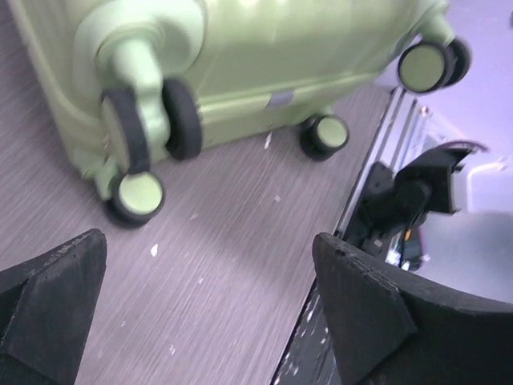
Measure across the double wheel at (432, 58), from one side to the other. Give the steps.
True size ~ 5.0 cm
Edges: (427, 42), (442, 88)
Size in the image = sqrt((442 - 427)**2 + (88 - 42)**2) = 48 px
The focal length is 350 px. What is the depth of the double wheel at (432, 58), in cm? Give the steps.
Depth = focal length * true size / size in the image = 350 * 5.0 / 48 = 36.5 cm
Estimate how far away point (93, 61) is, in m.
0.20
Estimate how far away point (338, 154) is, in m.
0.55
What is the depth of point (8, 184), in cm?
35.8
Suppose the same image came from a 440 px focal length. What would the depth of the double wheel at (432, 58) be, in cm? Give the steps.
Depth = focal length * true size / size in the image = 440 * 5.0 / 48 = 45.8 cm
